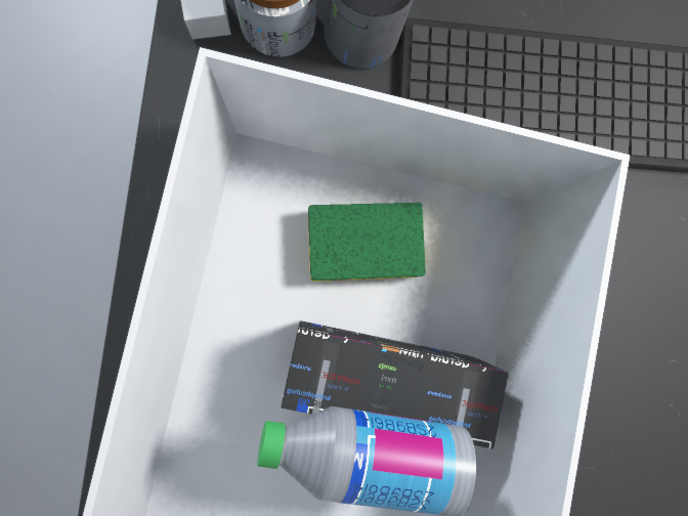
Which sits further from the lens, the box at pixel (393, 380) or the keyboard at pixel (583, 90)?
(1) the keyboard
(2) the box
1
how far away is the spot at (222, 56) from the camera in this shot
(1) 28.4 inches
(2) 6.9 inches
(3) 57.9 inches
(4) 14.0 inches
4
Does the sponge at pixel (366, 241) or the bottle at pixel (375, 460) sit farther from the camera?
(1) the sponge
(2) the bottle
1
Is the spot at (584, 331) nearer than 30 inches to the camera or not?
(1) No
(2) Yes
2
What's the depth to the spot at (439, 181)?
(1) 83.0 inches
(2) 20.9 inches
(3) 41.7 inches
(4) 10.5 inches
2
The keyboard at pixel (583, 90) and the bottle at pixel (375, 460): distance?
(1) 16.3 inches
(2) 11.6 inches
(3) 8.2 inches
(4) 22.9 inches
1
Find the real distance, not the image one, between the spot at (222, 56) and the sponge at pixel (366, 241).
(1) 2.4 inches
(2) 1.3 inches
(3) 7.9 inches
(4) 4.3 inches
3
